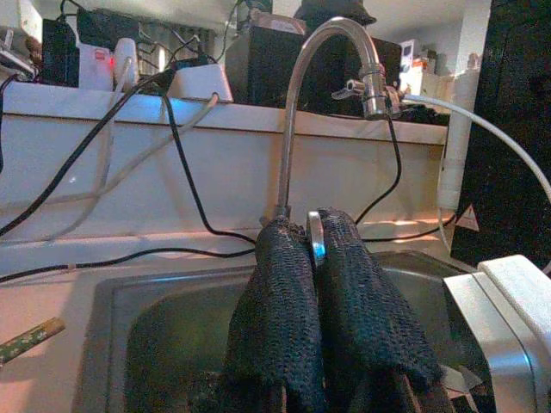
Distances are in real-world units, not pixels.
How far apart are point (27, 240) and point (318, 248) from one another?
19.42 inches

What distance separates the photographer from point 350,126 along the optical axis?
1.917 feet

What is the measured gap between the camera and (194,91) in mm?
456

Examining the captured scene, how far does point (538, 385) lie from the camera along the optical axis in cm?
9.3

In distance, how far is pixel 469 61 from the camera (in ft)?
1.830

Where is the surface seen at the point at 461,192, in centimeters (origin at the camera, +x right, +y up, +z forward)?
(31.7, 2.6, 59.3)

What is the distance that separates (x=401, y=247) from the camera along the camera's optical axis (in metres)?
0.659

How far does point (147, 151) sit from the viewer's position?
46.4 centimetres

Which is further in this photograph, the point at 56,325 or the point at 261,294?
the point at 56,325

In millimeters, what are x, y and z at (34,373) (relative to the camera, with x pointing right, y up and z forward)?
(-198, -135, 279)

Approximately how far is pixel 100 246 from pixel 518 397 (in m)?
0.493

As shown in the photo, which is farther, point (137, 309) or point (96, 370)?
point (137, 309)

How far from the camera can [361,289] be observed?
0.066 metres

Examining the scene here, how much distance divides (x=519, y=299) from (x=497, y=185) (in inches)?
20.07

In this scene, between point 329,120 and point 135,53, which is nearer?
point 135,53

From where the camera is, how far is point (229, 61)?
27.23 inches

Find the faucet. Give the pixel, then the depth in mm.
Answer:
(374, 84), 350 mm

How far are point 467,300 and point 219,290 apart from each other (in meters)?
0.388
